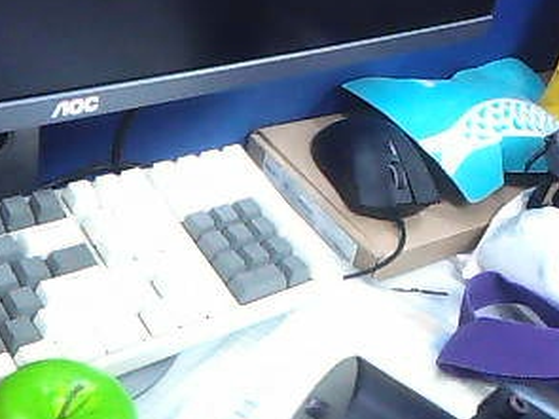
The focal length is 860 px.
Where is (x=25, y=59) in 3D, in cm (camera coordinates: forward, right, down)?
(37.9, -11.1, -6.5)

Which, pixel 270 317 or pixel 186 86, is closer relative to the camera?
pixel 186 86

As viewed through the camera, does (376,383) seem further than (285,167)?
No

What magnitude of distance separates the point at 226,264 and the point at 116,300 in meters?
0.076

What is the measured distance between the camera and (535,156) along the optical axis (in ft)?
2.247

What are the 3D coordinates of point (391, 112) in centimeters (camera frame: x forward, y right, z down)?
(69.0, 8.9, -7.7)

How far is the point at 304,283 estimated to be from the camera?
1.810 ft

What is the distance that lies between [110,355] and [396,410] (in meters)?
0.309

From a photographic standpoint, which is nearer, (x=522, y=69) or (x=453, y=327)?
(x=453, y=327)

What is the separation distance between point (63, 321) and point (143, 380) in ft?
0.192

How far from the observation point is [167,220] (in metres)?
0.553

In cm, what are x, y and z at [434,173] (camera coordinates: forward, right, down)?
(65.9, 11.9, -2.7)

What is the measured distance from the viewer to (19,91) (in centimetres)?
38.7

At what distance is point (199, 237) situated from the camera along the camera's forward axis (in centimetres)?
55.1

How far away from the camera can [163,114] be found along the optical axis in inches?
24.67

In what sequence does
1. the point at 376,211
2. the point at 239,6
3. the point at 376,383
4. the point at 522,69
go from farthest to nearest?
the point at 522,69 → the point at 376,211 → the point at 239,6 → the point at 376,383

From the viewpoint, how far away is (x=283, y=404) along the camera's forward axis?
1.646 ft

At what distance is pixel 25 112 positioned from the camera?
0.394m

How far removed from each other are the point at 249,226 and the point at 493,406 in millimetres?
372

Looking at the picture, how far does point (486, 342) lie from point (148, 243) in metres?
0.215

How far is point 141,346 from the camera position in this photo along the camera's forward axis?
1.596 ft

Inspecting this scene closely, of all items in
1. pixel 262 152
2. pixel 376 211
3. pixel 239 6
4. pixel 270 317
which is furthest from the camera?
pixel 262 152

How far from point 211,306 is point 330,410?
1.045 feet
